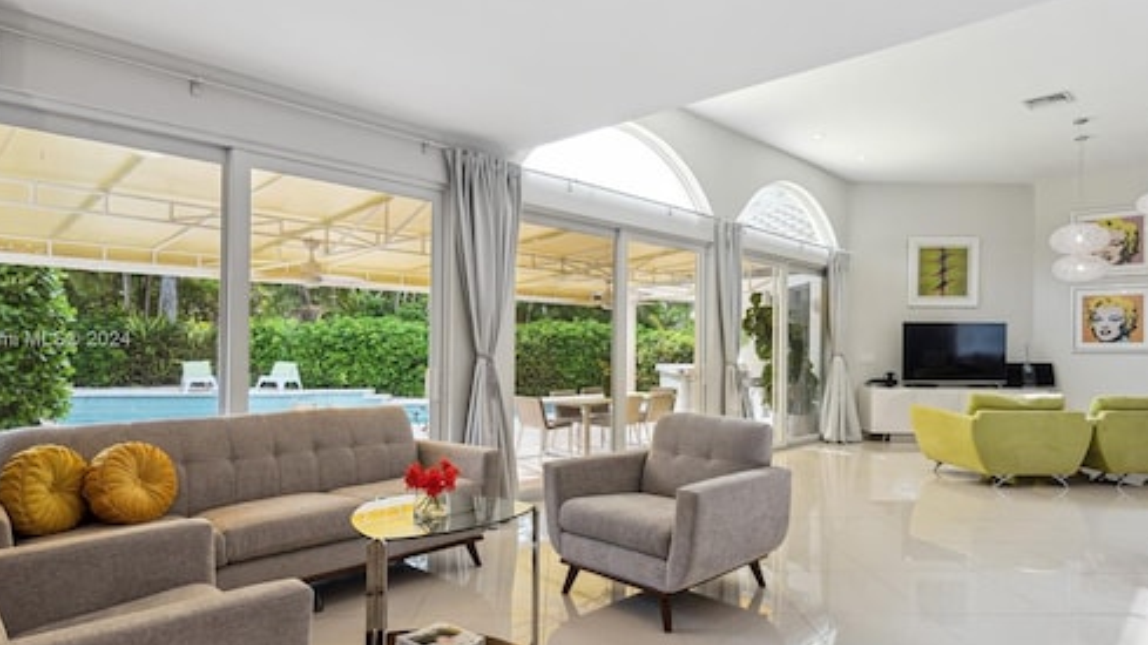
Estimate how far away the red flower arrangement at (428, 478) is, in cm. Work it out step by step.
Opposite edges: (403, 476), (460, 476)
Physical size ≈ 22.7 cm
Size in the image = 460 - 403 = 57 px
Focal length ≈ 700 px
Depth = focal length · physical size / size in the image = 700 · 22.7 / 57 = 278.8 cm
